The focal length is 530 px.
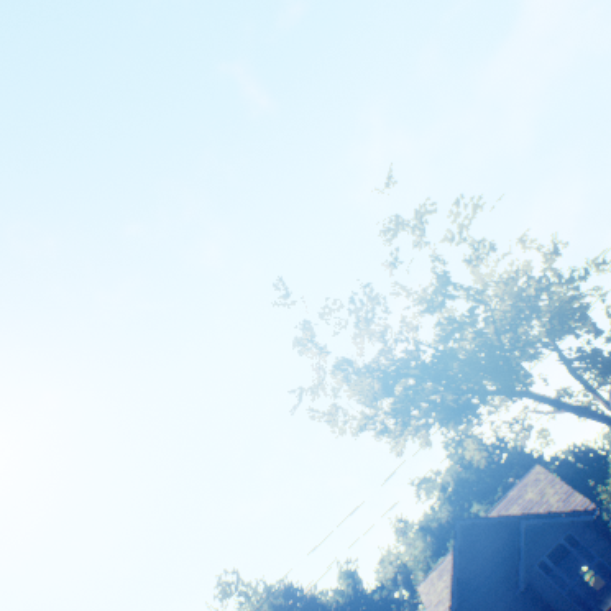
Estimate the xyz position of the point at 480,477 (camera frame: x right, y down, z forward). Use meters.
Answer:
(23.11, 23.26, 68.88)

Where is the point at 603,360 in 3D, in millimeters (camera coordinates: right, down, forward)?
(11905, 2392, 21472)

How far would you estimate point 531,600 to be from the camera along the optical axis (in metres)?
26.3

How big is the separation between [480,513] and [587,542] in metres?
38.4

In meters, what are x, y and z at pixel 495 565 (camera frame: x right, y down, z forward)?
(10.24, 14.27, 27.71)

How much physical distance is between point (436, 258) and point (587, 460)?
5774 cm

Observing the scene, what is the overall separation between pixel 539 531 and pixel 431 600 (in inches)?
360

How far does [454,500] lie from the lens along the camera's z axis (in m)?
68.2

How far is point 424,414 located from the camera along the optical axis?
19256mm

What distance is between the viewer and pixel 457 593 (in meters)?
27.9

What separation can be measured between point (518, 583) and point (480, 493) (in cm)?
4006

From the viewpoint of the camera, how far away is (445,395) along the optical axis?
80.2 ft

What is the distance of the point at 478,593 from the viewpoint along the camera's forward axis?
27.5 meters

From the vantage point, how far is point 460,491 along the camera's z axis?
2603 inches

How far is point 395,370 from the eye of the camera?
78.1 ft

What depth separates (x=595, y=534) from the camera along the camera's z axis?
83.4 feet

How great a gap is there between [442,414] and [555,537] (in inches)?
453
